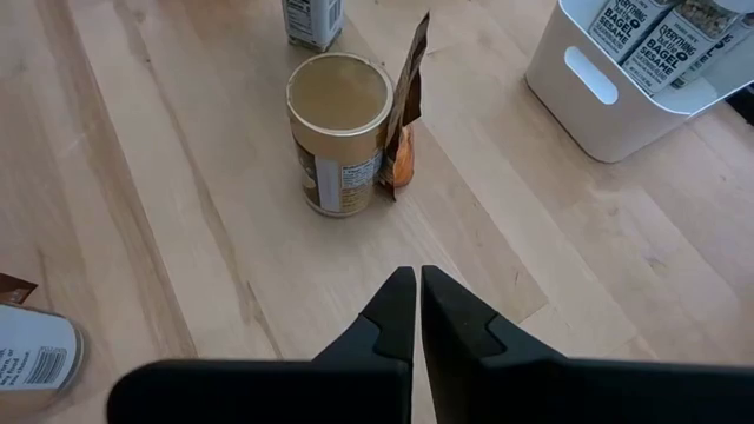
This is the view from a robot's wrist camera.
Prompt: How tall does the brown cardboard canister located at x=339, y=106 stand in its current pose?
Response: 109 mm

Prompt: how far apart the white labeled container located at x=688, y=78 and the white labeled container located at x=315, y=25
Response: 361 mm

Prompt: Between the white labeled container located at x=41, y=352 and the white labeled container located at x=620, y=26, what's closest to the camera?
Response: the white labeled container located at x=41, y=352

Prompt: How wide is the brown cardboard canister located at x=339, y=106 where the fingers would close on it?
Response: 51 mm

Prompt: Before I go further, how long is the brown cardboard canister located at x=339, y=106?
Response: 111 mm

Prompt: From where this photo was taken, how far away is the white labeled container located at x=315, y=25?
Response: 335 mm

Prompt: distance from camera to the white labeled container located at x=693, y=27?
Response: 306 mm

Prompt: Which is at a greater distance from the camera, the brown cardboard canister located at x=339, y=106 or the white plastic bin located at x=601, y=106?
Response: the white plastic bin

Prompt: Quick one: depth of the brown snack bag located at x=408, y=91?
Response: 208 mm

